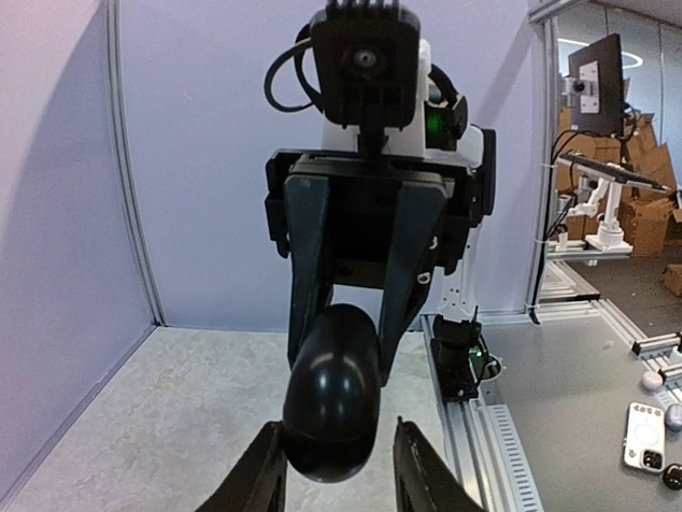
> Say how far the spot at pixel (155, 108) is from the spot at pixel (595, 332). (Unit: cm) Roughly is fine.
As the crow flies, the spot at pixel (155, 108) to the spot at pixel (595, 332) is 121 centimetres.
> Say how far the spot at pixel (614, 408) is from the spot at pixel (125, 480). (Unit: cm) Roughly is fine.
As the crow flies, the spot at pixel (614, 408) to the spot at pixel (125, 480) is 87 centimetres.
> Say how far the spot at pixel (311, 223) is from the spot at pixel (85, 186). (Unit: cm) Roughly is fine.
As the crow flies, the spot at pixel (311, 223) to the spot at pixel (85, 186) is 80 centimetres.
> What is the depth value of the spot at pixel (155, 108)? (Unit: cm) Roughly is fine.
Measured from the camera, the spot at pixel (155, 108) is 76 centimetres away.
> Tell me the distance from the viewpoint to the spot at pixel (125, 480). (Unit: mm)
The camera is separated from the spot at pixel (125, 480) by 448 millimetres.
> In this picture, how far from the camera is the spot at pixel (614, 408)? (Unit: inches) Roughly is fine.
The depth of the spot at pixel (614, 408) is 20 inches.
